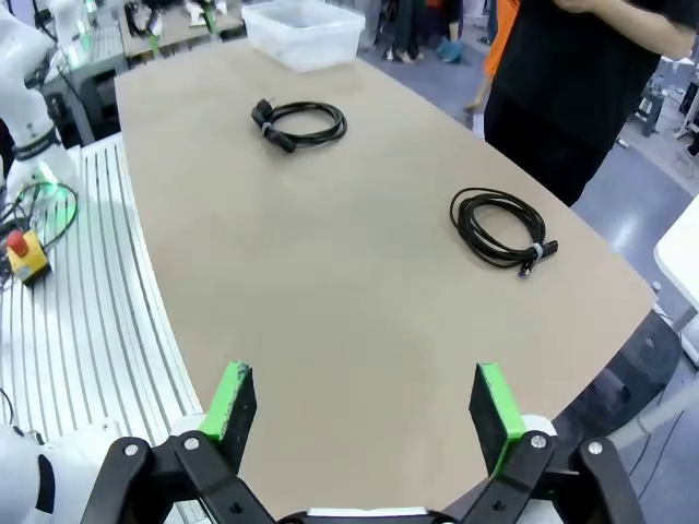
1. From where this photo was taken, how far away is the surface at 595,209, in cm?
194.7 centimeters.
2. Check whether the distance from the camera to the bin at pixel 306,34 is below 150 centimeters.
Yes.
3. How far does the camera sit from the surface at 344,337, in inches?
16.4 inches.
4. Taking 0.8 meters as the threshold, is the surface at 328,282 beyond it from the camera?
No.
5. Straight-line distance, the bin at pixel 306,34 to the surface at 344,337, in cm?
67.2 centimeters.
